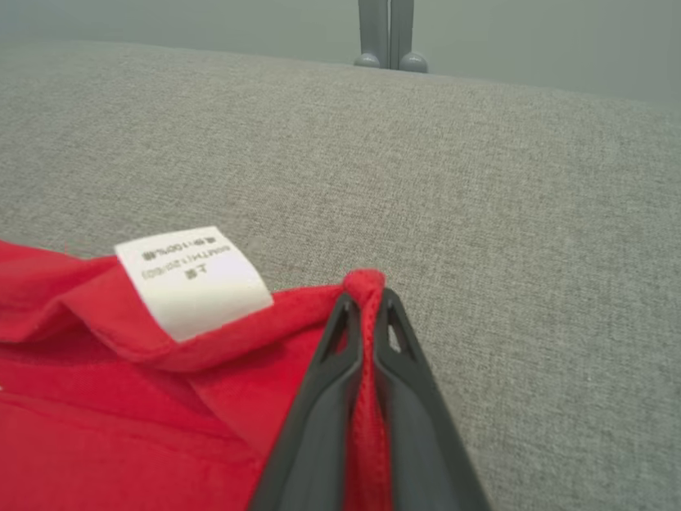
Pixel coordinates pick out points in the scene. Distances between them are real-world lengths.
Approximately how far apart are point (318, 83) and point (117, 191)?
0.415ft

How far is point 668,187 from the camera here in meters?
0.17

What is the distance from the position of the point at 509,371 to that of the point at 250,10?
1.845 ft

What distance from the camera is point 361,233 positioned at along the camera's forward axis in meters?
0.17

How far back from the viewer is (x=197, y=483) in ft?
0.35

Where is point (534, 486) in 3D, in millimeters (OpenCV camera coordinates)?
(55, 65, 109)

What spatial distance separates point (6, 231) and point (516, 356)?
0.718ft

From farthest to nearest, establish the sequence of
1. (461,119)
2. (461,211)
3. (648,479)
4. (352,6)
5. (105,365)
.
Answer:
(352,6) > (461,119) > (461,211) > (105,365) > (648,479)

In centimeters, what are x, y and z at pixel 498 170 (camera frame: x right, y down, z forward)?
(7.3, -3.9, 18.5)

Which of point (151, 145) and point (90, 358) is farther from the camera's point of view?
point (151, 145)

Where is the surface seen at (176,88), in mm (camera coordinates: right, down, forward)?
(-99, -101, 249)

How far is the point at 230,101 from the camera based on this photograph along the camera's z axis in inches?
9.22

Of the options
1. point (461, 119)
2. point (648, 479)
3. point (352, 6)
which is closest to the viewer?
point (648, 479)

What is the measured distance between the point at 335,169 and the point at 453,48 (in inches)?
15.33

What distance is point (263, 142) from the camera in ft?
0.69

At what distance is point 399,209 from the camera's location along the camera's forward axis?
6.83 inches

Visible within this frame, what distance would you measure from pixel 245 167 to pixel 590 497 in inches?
7.19

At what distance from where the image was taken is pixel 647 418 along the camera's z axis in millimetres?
117

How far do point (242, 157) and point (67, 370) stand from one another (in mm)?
119

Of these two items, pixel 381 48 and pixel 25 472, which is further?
pixel 381 48

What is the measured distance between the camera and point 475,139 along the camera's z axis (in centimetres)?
20.0

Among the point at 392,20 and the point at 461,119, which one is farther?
the point at 392,20

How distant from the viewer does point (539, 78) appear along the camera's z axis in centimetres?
47.1
